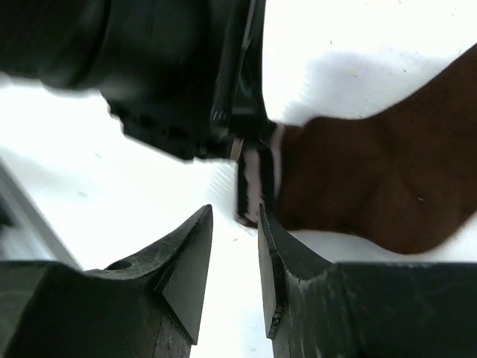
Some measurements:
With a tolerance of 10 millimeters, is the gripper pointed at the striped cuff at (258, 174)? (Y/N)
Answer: N
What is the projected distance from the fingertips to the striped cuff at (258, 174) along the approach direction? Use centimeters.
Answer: I'd say 4.9 centimeters.
